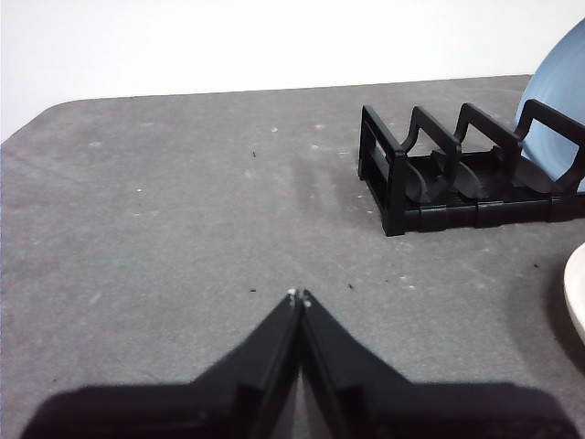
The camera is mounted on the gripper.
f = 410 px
Q1. Need depth of pixel (x=339, y=392) from the camera. Use centimeters. Reply in plain English.
A1. Pixel (x=339, y=392) sits about 7.1 cm away.

Q2. Which is nearer to us in this shot, pixel (x=553, y=327) or pixel (x=12, y=221)? Reply in plain English.
A2. Pixel (x=553, y=327) is the nearer one.

Q3. Give me the depth of pixel (x=313, y=170). Use centimeters. Reply in plain English.
A3. That's 47.1 cm.

Q4. I need to know which of pixel (x=261, y=211) and pixel (x=233, y=294) is farther from the camera. Reply in plain English.
A4. Pixel (x=261, y=211), by depth.

